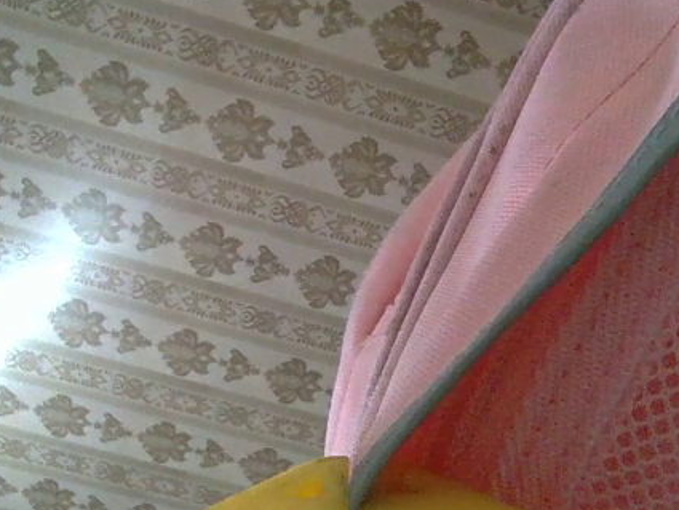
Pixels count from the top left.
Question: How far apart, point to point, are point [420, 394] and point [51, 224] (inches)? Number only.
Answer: 28.1

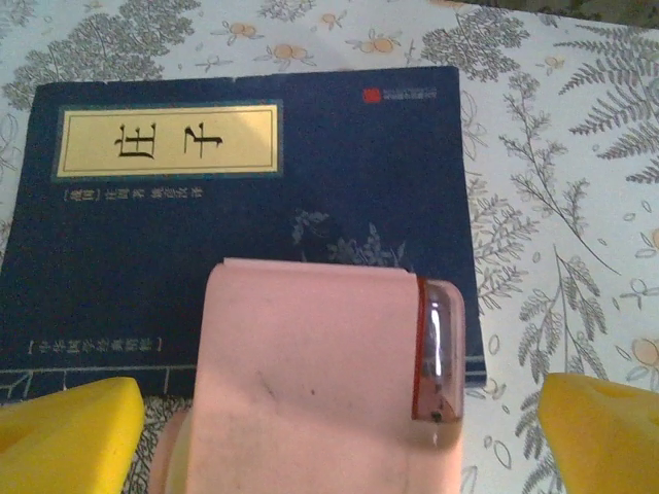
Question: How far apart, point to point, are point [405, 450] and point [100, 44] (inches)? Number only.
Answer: 10.9

